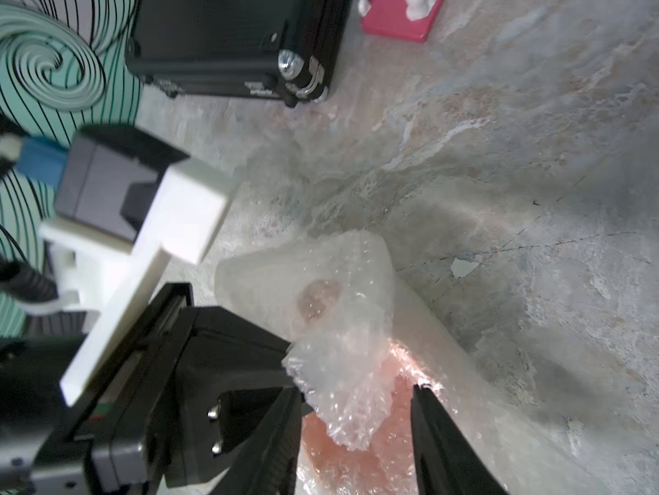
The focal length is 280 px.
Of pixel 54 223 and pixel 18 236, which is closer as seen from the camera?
pixel 54 223

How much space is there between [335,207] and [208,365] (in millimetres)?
182

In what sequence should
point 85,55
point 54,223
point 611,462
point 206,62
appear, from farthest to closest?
point 85,55 → point 206,62 → point 611,462 → point 54,223

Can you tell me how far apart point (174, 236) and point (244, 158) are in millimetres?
266

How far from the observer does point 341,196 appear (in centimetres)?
27.2

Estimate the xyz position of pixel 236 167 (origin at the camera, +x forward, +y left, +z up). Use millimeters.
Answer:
(351, 112, 91)

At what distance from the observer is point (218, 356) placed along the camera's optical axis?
0.419ft

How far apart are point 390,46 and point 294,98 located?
4.11 inches

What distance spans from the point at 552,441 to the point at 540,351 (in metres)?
0.06

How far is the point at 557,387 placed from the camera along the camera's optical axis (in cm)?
17.9

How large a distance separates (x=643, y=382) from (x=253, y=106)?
41.7 cm

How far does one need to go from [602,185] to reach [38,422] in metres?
0.31

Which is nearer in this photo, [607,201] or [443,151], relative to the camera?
[607,201]

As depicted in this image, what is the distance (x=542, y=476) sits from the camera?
0.565 ft

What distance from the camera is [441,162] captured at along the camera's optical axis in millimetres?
229

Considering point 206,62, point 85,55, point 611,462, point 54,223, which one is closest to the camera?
point 54,223

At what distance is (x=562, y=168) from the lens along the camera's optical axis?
0.19 metres

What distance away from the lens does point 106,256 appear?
0.10 m

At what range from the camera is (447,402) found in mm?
151

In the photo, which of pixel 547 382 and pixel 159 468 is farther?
pixel 547 382

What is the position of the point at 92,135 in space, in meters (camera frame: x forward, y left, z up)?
(0.091, 0.072, 0.032)

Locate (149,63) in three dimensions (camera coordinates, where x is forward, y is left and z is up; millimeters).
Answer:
(359, 220, 211)

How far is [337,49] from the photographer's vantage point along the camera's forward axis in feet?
0.94
